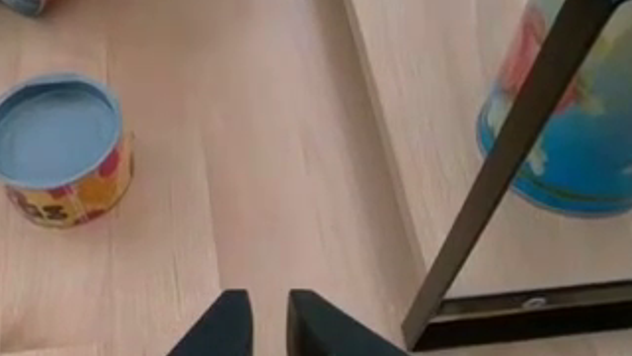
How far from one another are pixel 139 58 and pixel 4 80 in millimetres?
74

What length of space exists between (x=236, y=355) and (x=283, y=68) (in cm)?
27.6

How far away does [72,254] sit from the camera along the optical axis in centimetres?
27.4

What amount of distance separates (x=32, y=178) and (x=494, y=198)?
194 millimetres

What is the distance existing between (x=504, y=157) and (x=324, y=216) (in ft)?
0.482

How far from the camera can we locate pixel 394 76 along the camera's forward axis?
27.8 centimetres

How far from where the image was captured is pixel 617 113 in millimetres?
194

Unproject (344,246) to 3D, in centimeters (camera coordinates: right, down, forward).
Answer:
(1.1, 3.0, 28.4)

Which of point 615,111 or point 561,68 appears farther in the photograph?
point 615,111

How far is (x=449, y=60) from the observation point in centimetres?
28.4

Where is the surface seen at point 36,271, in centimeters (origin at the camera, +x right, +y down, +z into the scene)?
(-12.3, 4.1, 26.8)

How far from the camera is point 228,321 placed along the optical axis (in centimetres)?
8.9

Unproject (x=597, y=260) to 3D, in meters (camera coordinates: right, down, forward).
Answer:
(0.094, 0.028, 0.233)

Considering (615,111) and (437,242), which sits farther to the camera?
(437,242)

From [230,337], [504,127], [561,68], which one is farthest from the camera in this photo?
[504,127]

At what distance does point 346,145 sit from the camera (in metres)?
0.315

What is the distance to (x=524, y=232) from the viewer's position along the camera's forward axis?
0.781 ft

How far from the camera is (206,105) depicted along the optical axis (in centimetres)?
32.6

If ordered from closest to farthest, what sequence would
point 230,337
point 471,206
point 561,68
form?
point 230,337, point 561,68, point 471,206

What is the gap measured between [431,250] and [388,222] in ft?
0.198

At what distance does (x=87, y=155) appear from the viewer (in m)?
0.272

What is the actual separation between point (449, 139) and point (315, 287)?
0.080 meters

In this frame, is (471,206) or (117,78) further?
(117,78)
